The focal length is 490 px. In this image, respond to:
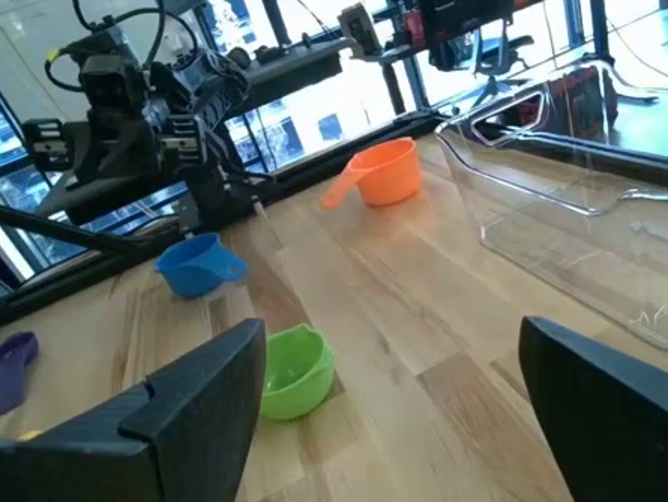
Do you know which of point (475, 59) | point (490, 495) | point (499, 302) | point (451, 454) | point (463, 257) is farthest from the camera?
point (475, 59)

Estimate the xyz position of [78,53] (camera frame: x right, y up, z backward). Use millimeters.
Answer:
(-291, 225, -562)

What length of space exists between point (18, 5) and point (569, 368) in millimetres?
3450

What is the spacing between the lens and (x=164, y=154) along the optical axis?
1.827 feet

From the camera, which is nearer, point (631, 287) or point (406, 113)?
point (631, 287)

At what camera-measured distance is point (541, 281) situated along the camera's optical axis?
1.193ft

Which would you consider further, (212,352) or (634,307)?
(634,307)

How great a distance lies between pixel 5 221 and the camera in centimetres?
66.9

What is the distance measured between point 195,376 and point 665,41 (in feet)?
14.70

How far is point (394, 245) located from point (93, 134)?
1.121 feet

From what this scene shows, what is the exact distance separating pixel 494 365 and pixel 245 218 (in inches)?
19.50

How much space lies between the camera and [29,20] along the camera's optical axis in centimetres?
274.2

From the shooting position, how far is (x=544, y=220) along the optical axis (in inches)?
17.20

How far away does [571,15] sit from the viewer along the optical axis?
334.9 cm

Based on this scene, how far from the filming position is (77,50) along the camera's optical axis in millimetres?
562

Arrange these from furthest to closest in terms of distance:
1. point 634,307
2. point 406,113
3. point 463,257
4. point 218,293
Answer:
point 406,113 > point 218,293 > point 463,257 > point 634,307

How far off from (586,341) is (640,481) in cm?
2.7

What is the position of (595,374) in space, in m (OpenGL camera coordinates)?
(0.042, -0.020, -0.076)

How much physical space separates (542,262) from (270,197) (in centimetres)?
46.5

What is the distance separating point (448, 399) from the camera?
0.981 feet

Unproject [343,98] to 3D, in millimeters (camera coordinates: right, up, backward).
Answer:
(60, 958, -3060)

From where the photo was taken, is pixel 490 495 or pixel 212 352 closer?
pixel 212 352

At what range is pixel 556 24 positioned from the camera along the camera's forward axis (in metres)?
3.36
